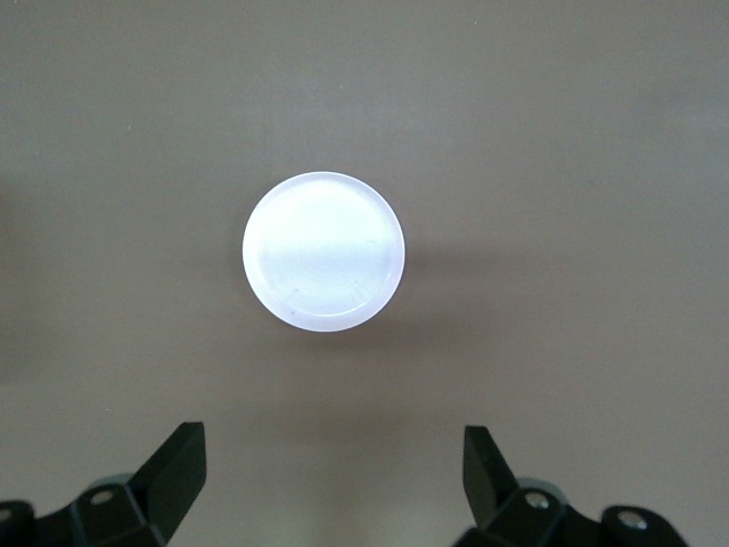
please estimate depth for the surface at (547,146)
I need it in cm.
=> It's roughly 50.4cm from the lens.
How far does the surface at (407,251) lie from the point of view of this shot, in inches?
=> That's 20.6in.
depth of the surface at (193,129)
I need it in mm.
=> Roughly 492mm.
